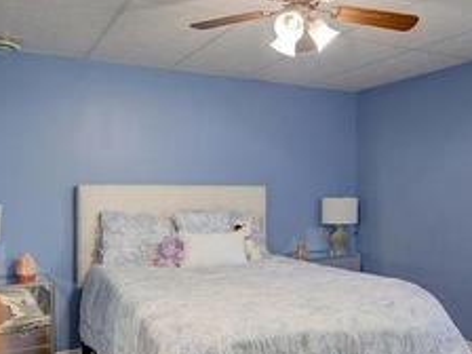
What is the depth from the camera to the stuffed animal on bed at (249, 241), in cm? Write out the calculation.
Edges: (240, 218), (260, 259)
Physical span across the line of sight ≈ 35.8 cm
Apparent span = √((260 − 240)² + (259 − 218)²) = 46 px
Focal length ≈ 510 px
Depth = focal length × physical span / apparent span = 510 × 35.8 / 46 = 396.9 cm
